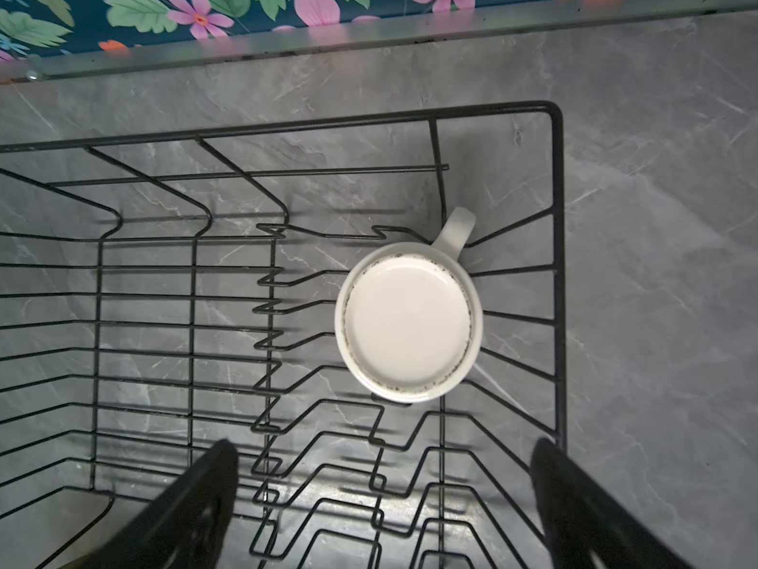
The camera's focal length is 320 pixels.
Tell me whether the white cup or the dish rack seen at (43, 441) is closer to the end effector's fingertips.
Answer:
white cup
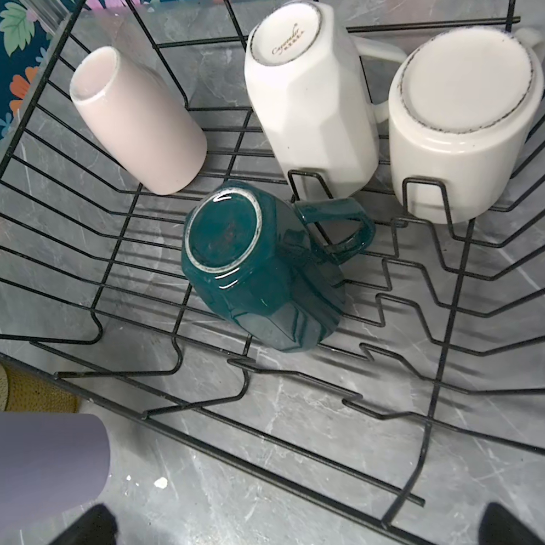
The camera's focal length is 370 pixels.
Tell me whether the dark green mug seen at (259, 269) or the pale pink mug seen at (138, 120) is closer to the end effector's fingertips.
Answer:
dark green mug
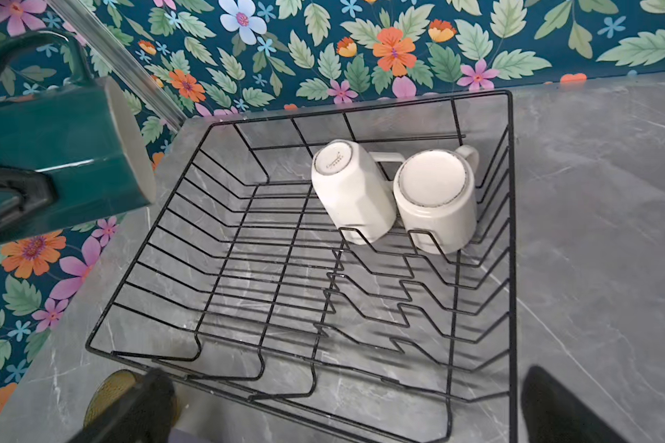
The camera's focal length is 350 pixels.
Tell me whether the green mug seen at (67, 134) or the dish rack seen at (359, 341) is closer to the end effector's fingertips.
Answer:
green mug
